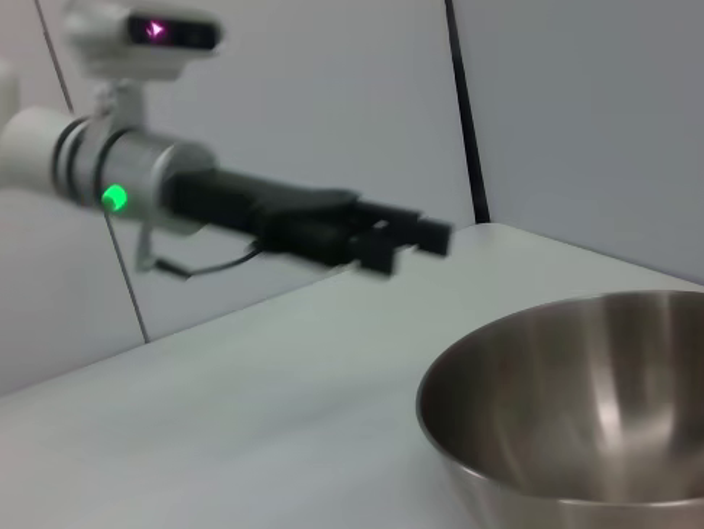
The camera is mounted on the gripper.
Question: Where in the image do you see a bowl, and how far from the camera (in meters)? If something is missing from the image, reply 'n/a'.
Answer: x=617, y=434, 0.552 metres

Question: What depth would a depth sensor at the camera report for point x=81, y=441 (meters)? Reply in plain English.
Answer: Estimated at 0.709 metres.

